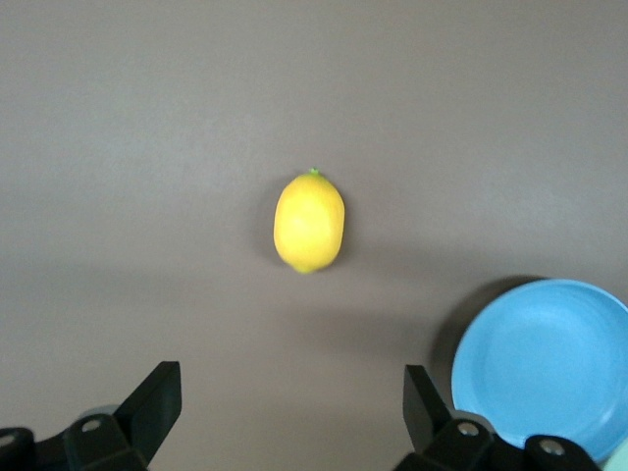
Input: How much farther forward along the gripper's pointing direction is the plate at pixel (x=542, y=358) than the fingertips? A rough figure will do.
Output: About 21 centimetres along the axis.
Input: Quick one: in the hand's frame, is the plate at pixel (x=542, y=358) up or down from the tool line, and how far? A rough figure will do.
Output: The gripper should go 8 centimetres down.
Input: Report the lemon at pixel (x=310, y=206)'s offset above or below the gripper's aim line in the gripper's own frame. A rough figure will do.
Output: You'd move 8 centimetres up.
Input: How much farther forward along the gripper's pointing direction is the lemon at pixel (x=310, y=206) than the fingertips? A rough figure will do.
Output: About 16 centimetres along the axis.
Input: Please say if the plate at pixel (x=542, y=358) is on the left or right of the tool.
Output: Right, I think.
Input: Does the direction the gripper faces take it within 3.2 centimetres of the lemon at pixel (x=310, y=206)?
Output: no
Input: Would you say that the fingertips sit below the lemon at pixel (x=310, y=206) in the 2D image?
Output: Yes.
